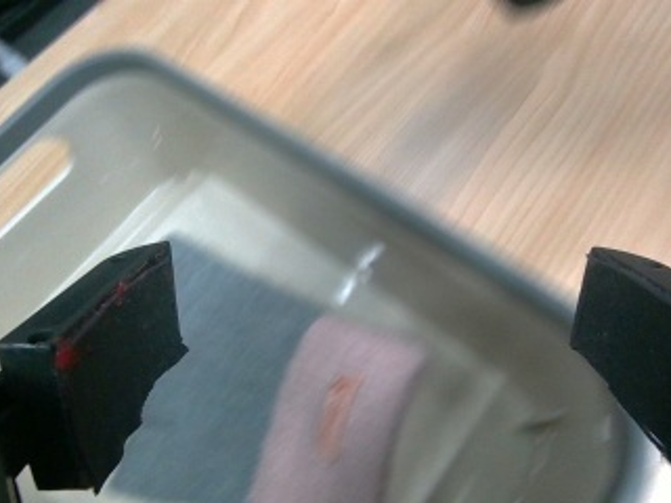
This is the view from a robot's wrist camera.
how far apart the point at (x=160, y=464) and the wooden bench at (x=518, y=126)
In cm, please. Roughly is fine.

26cm.

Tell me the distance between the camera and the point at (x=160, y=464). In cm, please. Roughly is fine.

21cm.

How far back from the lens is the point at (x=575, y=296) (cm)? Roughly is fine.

22cm.

